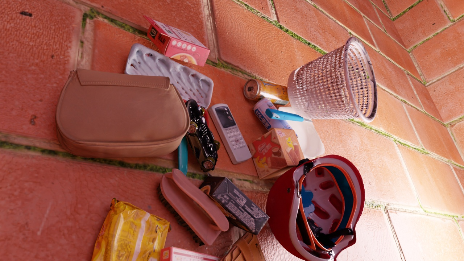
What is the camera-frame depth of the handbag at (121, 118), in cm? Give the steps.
Edge pixels: (55, 111), (188, 125)
Actual size across the view ~ 22.5 cm
Apparent size = sqrt((188 - 55)**2 + (125 - 111)**2) = 134 px
Focal length ~ 330 px
Depth = focal length * actual size / apparent size = 330 * 22.5 / 134 = 55.4 cm
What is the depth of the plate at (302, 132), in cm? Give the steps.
Edge pixels: (289, 106), (316, 157)
Actual size across the view ~ 16.7 cm
Apparent size = sqrt((316 - 289)**2 + (157 - 106)**2) = 58 px
Depth = focal length * actual size / apparent size = 330 * 16.7 / 58 = 95.0 cm
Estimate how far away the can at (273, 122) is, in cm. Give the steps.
Edge pixels: (262, 98), (286, 129)
Actual size across the view ~ 10.2 cm
Apparent size = sqrt((286 - 262)**2 + (129 - 98)**2) = 39 px
Depth = focal length * actual size / apparent size = 330 * 10.2 / 39 = 86.3 cm
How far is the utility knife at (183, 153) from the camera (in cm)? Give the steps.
Edge pixels: (184, 136), (185, 175)
Actual size across the view ~ 7.5 cm
Apparent size = sqrt((185 - 184)**2 + (175 - 136)**2) = 39 px
Depth = focal length * actual size / apparent size = 330 * 7.5 / 39 = 63.5 cm
